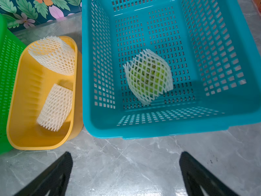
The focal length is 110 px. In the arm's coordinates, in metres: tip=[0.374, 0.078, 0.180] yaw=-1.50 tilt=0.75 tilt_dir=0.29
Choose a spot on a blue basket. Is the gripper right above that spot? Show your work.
Blue basket: pixel (173, 129)
Going straight down, the gripper lands at: (137, 139)
Offset right in the image ~ 0.056 m
Offset up in the image ~ 0.022 m
Image right, in the arm's axes = (cos(yaw), sin(yaw)) = (cos(-1.50), sin(-1.50)) = (0.071, -0.997)
Image up, in the arm's axes = (-sin(yaw), cos(yaw)) = (0.997, 0.071)
Move = offset right * image right + offset up * image up = 0.056 * (0.071, -0.997) + 0.022 * (0.997, 0.071) = (0.026, -0.054) m
Target = tip + move = (0.374, 0.078) + (0.026, -0.054) = (0.400, 0.024) m
Distance to move = sqrt(0.026**2 + (-0.054)**2) = 0.060 m
Lined up (within 0.02 m)? 0.060 >= 0.02, so no
